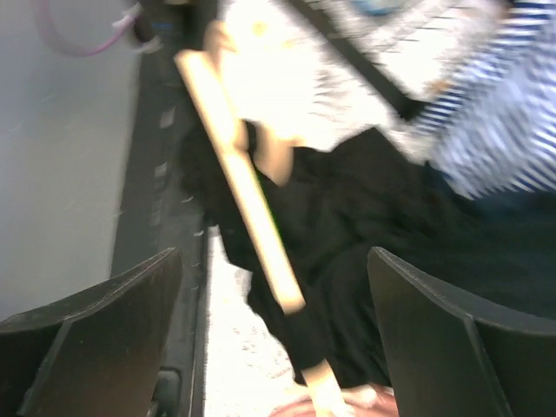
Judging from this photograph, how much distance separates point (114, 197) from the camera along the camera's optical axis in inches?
18.66

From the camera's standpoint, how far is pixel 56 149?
49.5cm

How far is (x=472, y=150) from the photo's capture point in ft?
1.314

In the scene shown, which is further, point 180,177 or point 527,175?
point 180,177

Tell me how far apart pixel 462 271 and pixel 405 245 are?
117mm

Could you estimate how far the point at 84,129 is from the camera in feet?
1.648

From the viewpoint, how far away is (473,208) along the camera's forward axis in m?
0.375

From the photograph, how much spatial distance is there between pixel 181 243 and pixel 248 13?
0.387 metres

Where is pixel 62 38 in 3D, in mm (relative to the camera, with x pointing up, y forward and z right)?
(281, 546, -349)

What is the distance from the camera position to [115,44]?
54.1cm

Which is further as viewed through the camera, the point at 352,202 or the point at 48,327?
the point at 352,202

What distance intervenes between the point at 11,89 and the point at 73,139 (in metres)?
0.141

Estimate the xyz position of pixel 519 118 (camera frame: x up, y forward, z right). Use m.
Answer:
(0.100, 0.360, 0.257)

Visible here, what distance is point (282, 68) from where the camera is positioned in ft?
1.715

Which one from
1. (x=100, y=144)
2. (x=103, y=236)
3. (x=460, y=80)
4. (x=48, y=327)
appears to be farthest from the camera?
(x=100, y=144)

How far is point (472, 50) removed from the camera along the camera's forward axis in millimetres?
494

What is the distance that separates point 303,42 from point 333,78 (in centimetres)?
8.1
